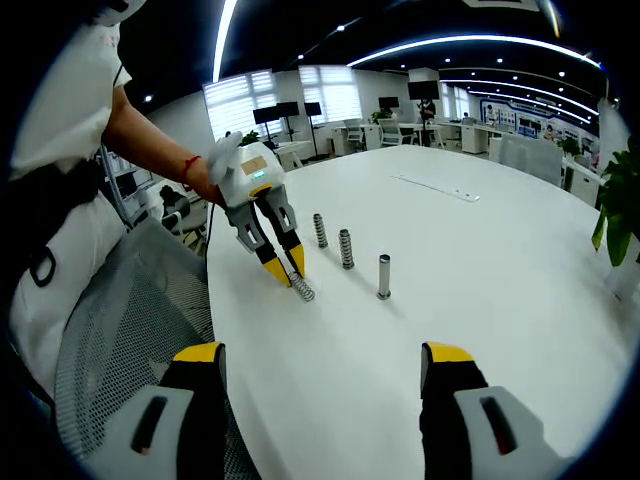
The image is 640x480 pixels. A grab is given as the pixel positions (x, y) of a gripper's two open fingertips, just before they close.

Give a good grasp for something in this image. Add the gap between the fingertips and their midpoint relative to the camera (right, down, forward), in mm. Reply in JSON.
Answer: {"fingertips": [[374, 277], [394, 278]], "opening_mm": 24, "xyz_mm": [70, 35, 237]}

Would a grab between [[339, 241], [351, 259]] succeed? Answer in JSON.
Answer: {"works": true}

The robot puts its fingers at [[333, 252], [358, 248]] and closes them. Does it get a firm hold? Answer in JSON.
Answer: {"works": true}

